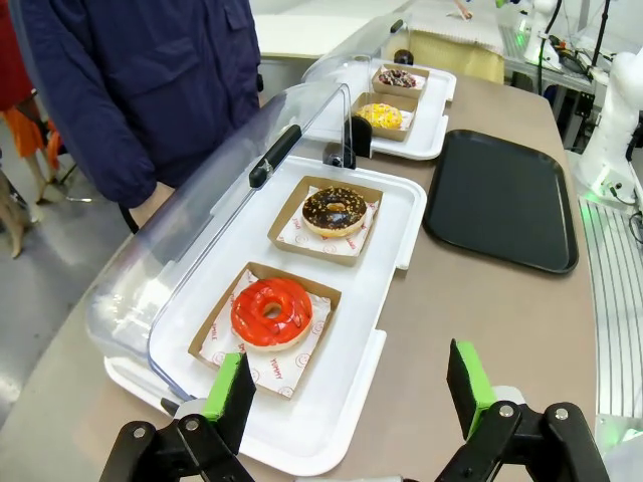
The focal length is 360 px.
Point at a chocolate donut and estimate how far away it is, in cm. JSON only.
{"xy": [334, 213], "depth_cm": 52.4}
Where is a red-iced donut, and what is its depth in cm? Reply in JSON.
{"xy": [266, 333], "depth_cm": 39.6}
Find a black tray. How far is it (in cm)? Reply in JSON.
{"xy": [498, 201], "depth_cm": 58.1}
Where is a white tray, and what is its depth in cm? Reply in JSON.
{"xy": [299, 436], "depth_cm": 34.8}
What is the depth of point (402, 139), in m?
0.69
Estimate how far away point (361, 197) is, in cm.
54.1
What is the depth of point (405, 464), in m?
0.33
